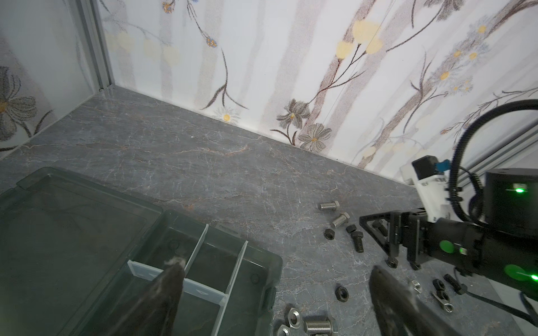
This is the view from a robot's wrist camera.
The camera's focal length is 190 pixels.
How far is the black nut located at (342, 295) from the closed-fingertip point along each camera axis (x forward, y left, z up)? Report x, y, z in millimeters, measured from the fingertips. (255, -126, -175)
Suppose the fingertips of the gripper sit at the origin. Along the camera axes, x forward, y left, z up, where is the green indicator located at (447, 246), in millimeters? (156, -230, -50)
Please report the offset of the silver screw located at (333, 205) from the fingertips as a signed x, y, z triple in millimeters along the camera axes x forward, y left, z up. (372, -146, -42)
